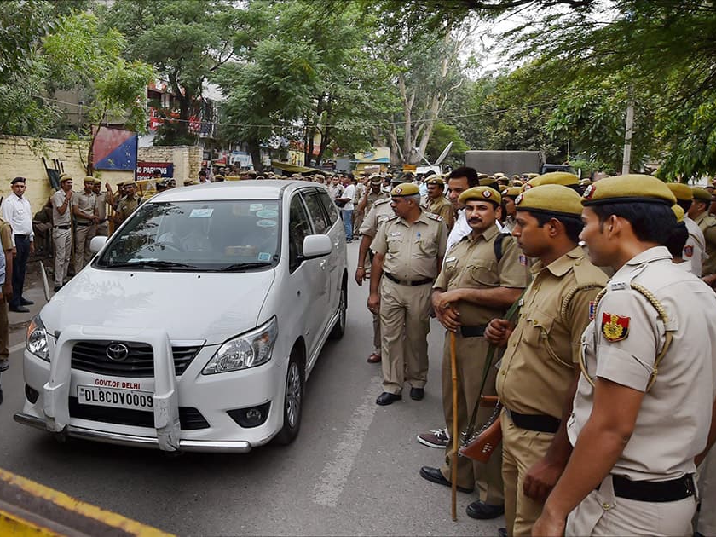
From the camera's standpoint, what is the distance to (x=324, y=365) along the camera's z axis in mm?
5275

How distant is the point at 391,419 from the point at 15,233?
6.06 m

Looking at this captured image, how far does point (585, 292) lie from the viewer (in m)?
2.07

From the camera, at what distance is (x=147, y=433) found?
2.97 meters

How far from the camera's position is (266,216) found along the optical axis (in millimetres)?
4282

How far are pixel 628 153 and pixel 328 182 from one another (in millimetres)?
11890

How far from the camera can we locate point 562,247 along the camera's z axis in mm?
2213

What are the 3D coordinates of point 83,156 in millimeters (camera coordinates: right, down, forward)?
(-5905, -2406, 11363)

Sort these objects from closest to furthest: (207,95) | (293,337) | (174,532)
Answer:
(174,532) → (293,337) → (207,95)

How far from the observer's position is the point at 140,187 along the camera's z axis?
472 inches

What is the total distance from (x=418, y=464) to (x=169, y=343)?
178 centimetres

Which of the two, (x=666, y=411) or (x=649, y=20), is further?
(x=649, y=20)

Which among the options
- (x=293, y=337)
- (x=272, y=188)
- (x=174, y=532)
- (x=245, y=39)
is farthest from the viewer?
(x=245, y=39)

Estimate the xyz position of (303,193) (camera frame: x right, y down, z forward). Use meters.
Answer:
(-0.54, -0.74, 5.28)

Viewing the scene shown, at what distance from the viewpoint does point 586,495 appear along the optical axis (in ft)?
4.98

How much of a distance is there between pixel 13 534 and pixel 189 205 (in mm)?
3286

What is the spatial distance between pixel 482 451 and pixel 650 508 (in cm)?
101

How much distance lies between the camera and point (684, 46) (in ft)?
10.1

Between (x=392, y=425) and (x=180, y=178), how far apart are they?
13100 mm

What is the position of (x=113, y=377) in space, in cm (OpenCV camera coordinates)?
(-136, 61, 296)

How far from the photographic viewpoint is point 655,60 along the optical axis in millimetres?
3235

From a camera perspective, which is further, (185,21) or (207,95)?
(207,95)

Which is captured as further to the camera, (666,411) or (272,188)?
(272,188)
